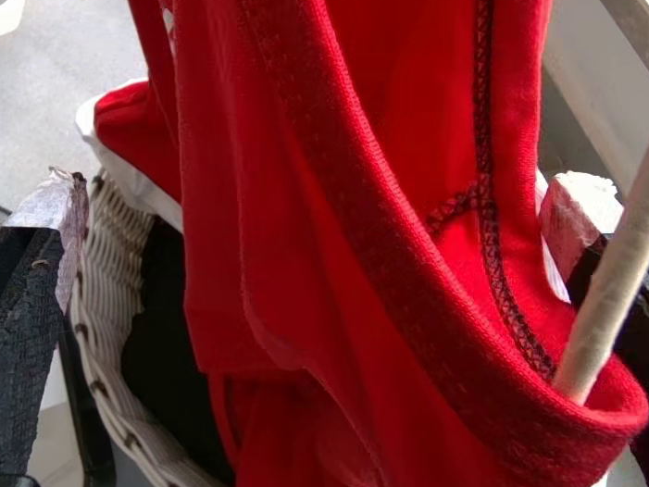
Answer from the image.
- Which sits further from the lens, the surface at (566, 145) or the surface at (50, 426)?
- the surface at (566, 145)
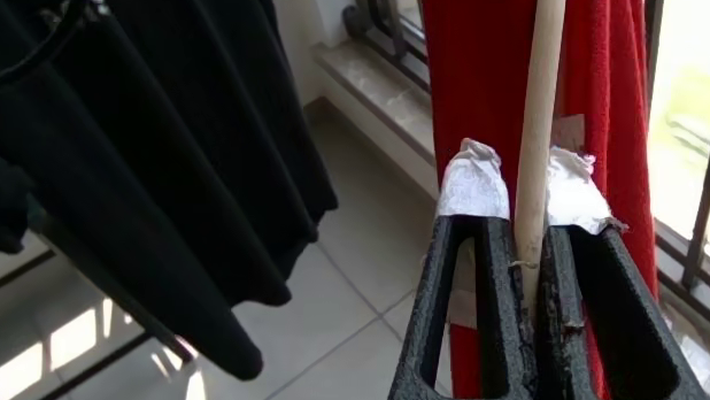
- Which sits further from the lens, the surface at (274, 209) or the surface at (377, 277)?
- the surface at (377, 277)
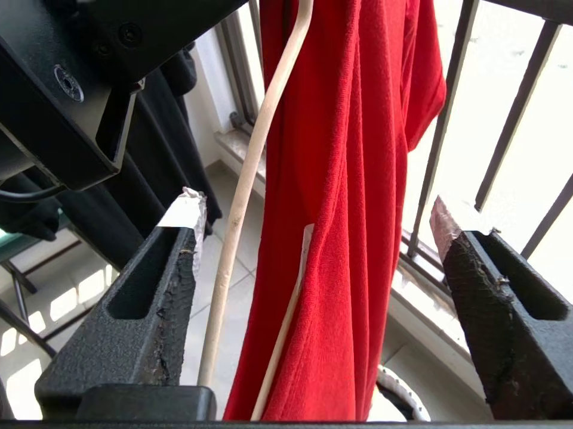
- Which sits further from the lens, the surface at (67, 252) or the surface at (243, 85)?
- the surface at (67, 252)
